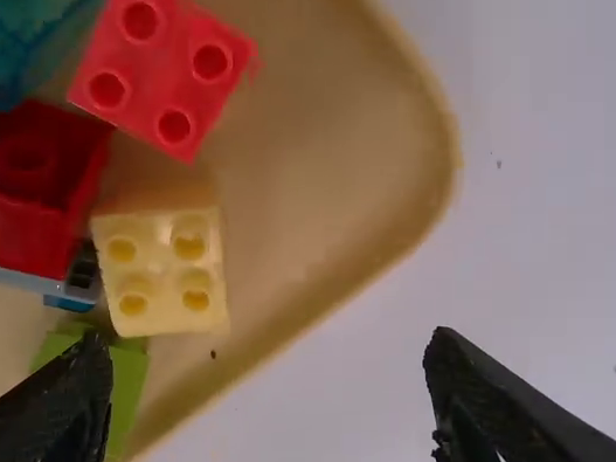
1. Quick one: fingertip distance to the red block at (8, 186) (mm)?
About 67 mm straight-line.
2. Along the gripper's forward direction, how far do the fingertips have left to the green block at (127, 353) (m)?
Around 0.034 m forward.
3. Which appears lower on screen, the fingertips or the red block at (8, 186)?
The fingertips are lower in the image.
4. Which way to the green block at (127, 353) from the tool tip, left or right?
Left, I think.
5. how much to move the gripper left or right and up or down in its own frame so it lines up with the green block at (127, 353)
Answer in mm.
Go 41 mm left and 34 mm down.
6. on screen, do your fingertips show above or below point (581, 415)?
The fingertips appear above point (581, 415) in the image.
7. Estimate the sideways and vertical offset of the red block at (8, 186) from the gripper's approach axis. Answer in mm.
You'd move 57 mm left and 29 mm up.
